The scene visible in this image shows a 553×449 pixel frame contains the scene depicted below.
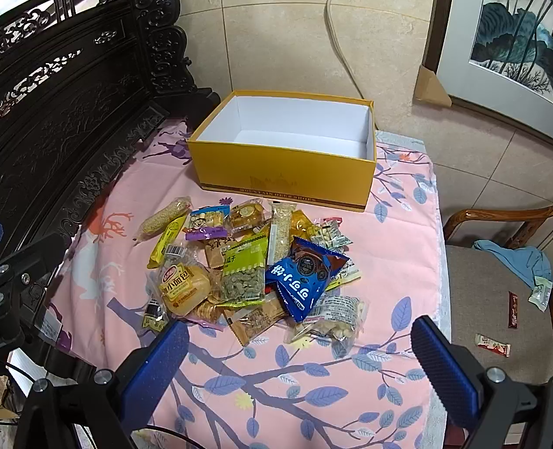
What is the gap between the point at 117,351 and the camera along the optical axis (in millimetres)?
323

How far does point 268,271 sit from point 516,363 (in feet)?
2.370

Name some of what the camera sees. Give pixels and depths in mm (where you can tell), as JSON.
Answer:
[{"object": "wooden chair", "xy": [500, 306], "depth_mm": 540}, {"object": "small bread", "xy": [182, 289], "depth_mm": 325}, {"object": "blue packet", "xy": [300, 276], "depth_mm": 357}, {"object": "green packet", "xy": [245, 267], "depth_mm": 360}, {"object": "power cord", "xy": [339, 49]}]

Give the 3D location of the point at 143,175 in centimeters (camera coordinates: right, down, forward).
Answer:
(-32.5, -12.3, 59.1)

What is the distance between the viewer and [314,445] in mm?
246

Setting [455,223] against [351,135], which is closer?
[351,135]

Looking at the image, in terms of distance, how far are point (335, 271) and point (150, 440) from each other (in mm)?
366

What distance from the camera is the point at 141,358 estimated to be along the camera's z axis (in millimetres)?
76

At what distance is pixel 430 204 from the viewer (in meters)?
0.474

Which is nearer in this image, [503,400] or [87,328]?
[503,400]

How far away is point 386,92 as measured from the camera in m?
0.564

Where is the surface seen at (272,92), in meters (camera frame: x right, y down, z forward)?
(-0.015, -0.301, 0.559)

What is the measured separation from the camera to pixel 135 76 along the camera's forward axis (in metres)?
0.547

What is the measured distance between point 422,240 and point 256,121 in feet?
1.530

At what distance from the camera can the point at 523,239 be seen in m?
0.618

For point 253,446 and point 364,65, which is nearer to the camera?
point 253,446

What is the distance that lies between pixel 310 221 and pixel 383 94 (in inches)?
15.95

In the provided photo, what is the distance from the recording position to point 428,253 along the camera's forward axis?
0.405 meters
